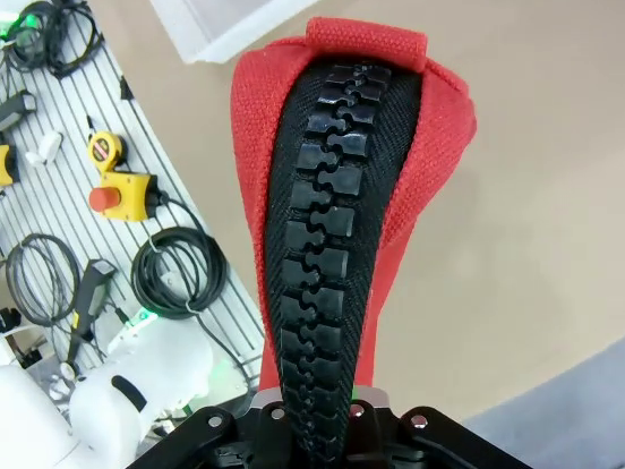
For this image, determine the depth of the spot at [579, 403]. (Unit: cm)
about 130.2 centimetres

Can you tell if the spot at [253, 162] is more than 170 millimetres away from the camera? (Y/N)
N

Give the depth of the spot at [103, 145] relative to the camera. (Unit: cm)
about 60.0 centimetres

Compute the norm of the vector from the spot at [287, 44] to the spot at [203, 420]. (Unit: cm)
about 9.8 centimetres

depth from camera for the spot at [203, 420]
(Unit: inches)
about 3.9 inches

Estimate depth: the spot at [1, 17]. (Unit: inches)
about 22.2 inches

